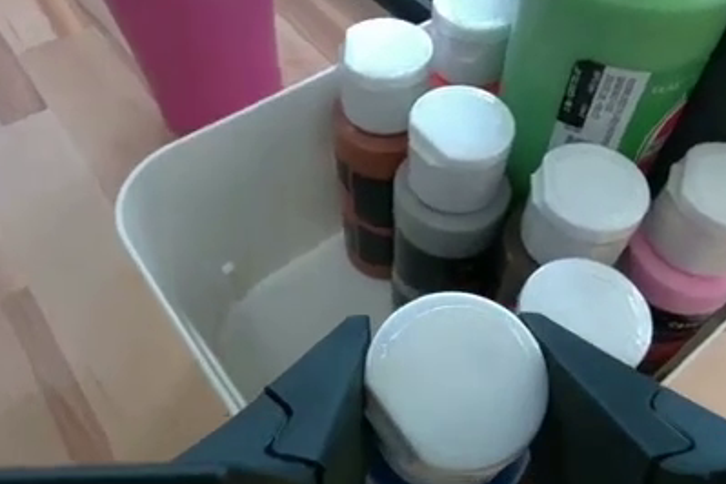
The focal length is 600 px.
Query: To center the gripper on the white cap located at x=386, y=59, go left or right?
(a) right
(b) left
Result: (b) left
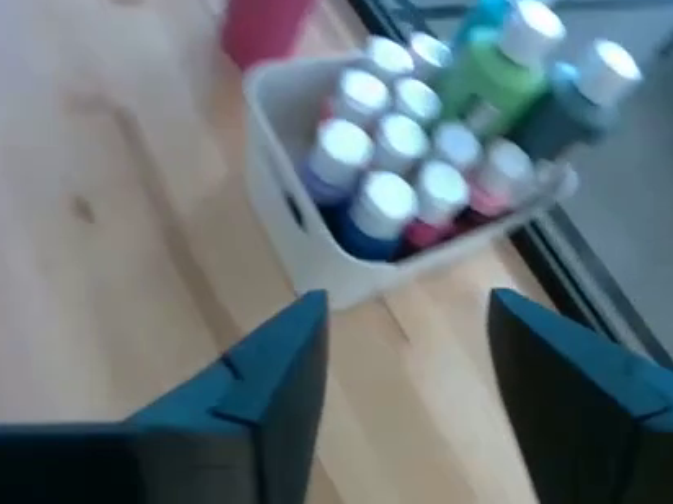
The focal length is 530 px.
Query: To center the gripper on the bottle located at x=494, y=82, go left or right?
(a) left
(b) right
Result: (b) right
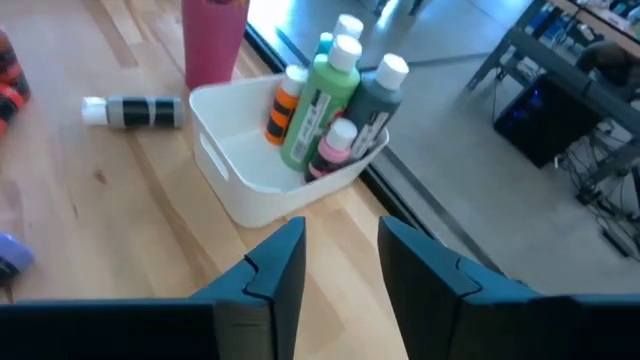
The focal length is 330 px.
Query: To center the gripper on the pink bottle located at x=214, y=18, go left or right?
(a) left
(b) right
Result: (a) left
